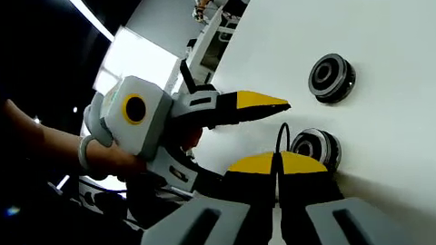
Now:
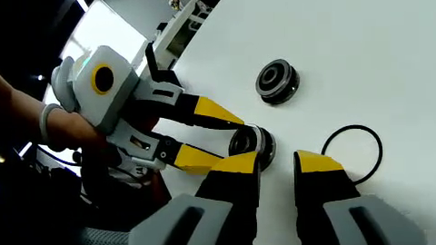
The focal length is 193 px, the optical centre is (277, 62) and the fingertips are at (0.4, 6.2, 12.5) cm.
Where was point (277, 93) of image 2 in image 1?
[335, 91]
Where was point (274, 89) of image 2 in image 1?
[331, 87]
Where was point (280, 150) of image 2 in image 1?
[345, 153]
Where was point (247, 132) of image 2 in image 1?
[309, 138]
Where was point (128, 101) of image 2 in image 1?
[166, 121]
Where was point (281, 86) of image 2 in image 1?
[338, 83]
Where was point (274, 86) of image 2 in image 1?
[331, 84]
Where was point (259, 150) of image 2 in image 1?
[325, 156]
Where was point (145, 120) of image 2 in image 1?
[188, 136]
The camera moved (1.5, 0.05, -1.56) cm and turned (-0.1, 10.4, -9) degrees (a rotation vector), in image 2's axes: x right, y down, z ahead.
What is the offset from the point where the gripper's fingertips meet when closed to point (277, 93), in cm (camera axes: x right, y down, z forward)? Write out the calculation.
In image 1: (335, 91)
Lens distortion: too large to triangulate
Depth ≈ 17.2 cm
Right of the camera = (x − centre x) × depth ÷ focal length = (277 − 277) × 17.2 ÷ 193 = 0.0 cm
Down from the camera = (y − centre y) × depth ÷ focal length = (93 − 62) × 17.2 ÷ 193 = 2.8 cm
Offset = (right, down, depth) − fingertips = (0.0, 2.8, 17.2) − (0.4, 6.2, 12.5) = (-0.4, -3.4, 4.7) cm
If I closed now, would that point be between the fingertips? no
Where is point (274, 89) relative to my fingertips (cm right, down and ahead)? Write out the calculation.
In image 1: (331, 87)
Lens distortion: too large to triangulate
Depth ≈ 17.2 cm
Right of the camera = (x − centre x) × depth ÷ focal length = (274 − 277) × 17.2 ÷ 193 = -0.3 cm
Down from the camera = (y − centre y) × depth ÷ focal length = (89 − 62) × 17.2 ÷ 193 = 2.4 cm
Offset = (right, down, depth) − fingertips = (-0.3, 2.4, 17.2) − (0.4, 6.2, 12.5) = (-0.7, -3.8, 4.7) cm
If I closed now, would that point be between the fingertips? no
